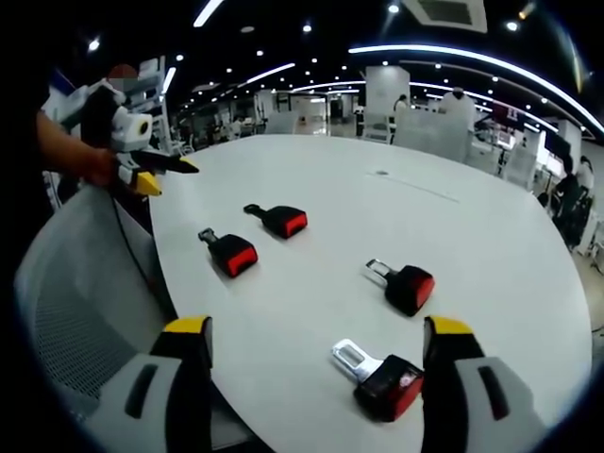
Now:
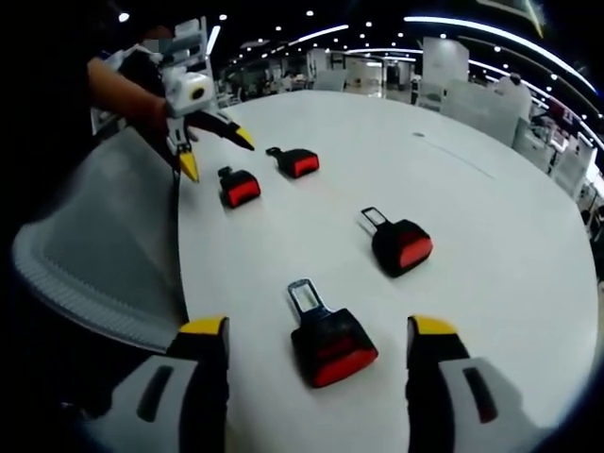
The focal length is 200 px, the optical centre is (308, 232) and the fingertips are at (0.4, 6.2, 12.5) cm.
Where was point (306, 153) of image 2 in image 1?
[293, 211]
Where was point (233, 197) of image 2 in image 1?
[232, 267]
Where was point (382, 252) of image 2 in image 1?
[397, 299]
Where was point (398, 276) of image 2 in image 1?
[414, 314]
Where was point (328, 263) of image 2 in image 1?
[351, 320]
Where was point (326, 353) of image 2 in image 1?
[393, 394]
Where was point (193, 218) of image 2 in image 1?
[189, 291]
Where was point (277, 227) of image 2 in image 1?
[289, 294]
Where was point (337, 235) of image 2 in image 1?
[349, 291]
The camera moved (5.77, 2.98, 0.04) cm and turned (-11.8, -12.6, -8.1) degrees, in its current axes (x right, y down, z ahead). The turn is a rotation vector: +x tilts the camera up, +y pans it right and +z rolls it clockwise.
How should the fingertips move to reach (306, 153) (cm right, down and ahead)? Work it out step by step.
Match in image 1: (293, 211)
Lens distortion: small
Corrected for the turn = (293, 211) rotated by (11.8, 12.6, 8.1) degrees = (344, 169)
Disparity in x = 344 − 306 = 38 px
Pixels from centre = 344 − 308 = 36 px
Depth = (focal length × move right − pixels from centre × move ahead) ÷ disparity = (200 × 5.77 − 36 × 0.04) ÷ 38 = (1154 − 1.44) ÷ 38 = 1152.56 ÷ 38 = 30.3 cm
Right of the camera ≈ -0.4 cm
Down from the camera ≈ -12.6 cm
From the fingertips = (right, down, depth) − fingertips = (-0.4, -12.6, 30.3) − (0.4, 6.2, 12.5) = (-0.8, -18.8, 17.8) cm
Is that point where the fingertips would close? no
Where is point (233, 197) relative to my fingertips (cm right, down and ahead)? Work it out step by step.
Match in image 1: (232, 267)
Lens distortion: small
Corrected for the turn = (232, 267) rotated by (11.8, 12.6, 8.1) degrees = (279, 217)
Disparity in x = 279 − 233 = 46 px
Pixels from centre = 279 − 308 = -29 px
Depth = (focal length × move right − pixels from centre × move ahead) ÷ disparity = (200 × 5.77 − (-29) × 0.04) ÷ 46 = (1154 − (-1.16)) ÷ 46 = 1155.16 ÷ 46 = 25.1 cm
Right of the camera ≈ -10.0 cm
Down from the camera ≈ -4.6 cm
From the fingertips = (right, down, depth) − fingertips = (-10.0, -4.6, 25.1) − (0.4, 6.2, 12.5) = (-10.4, -10.8, 12.6) cm
Is that point where the fingertips would close? no
